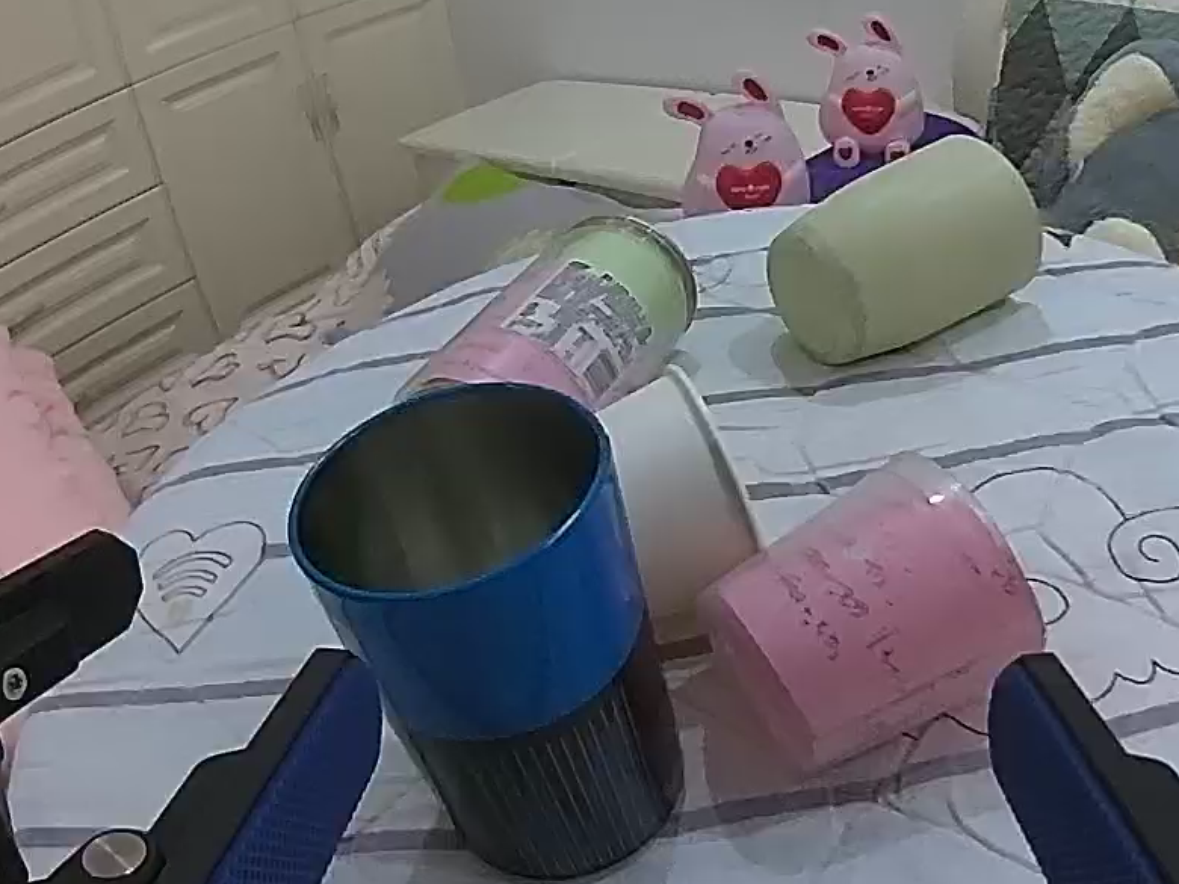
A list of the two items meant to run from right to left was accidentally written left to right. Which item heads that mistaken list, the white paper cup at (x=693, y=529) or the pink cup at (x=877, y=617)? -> the white paper cup
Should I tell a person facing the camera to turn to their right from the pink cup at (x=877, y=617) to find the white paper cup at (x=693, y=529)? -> yes
